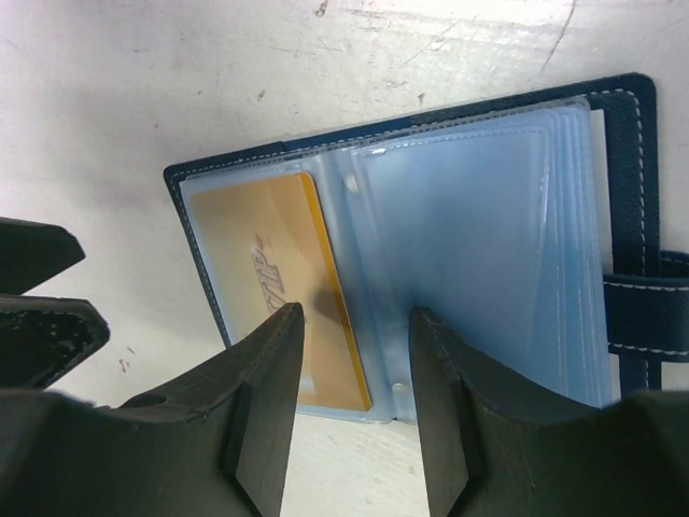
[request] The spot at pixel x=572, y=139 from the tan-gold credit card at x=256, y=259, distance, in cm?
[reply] 10.7 centimeters
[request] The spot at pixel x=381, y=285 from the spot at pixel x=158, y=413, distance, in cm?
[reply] 9.3 centimeters
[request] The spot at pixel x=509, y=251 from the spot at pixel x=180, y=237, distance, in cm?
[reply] 13.4 centimeters
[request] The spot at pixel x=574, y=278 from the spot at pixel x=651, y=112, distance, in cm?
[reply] 4.2 centimeters
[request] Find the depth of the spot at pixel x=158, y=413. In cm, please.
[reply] 6.5 centimeters
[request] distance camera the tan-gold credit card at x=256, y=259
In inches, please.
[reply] 6.6 inches
